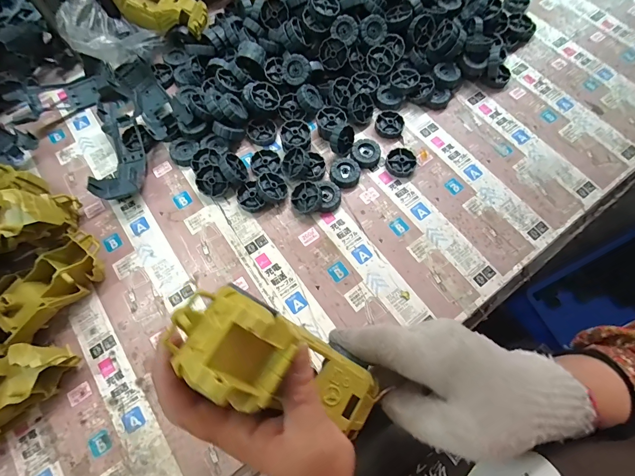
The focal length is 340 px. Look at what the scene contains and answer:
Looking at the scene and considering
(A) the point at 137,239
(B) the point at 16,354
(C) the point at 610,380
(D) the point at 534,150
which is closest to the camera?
(C) the point at 610,380

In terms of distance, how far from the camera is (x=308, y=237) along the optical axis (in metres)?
0.41

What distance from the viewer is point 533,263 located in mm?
400

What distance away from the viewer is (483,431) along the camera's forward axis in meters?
0.21

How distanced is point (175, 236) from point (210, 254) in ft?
0.16

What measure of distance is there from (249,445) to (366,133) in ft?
1.28

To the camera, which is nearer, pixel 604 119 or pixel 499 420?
pixel 499 420

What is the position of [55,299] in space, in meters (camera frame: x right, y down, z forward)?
(-0.274, 0.064, 0.350)

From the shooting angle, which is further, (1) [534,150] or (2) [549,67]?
(2) [549,67]

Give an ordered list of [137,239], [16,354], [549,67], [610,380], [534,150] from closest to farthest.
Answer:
[610,380], [16,354], [137,239], [534,150], [549,67]

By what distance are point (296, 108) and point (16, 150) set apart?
36.1cm

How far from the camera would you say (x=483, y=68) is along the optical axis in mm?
466

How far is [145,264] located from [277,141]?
228 millimetres

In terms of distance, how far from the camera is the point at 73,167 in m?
0.44

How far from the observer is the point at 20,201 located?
0.31 metres

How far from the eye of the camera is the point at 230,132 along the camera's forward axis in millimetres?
424

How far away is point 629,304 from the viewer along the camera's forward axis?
1092 millimetres

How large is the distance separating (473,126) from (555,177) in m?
0.12

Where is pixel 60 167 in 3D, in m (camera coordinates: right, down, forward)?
(-0.342, -0.094, 0.446)

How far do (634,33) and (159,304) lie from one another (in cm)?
76.8

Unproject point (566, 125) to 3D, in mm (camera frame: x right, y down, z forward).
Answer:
(344, -155, 463)

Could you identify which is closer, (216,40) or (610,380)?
(610,380)

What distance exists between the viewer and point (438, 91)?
0.48m
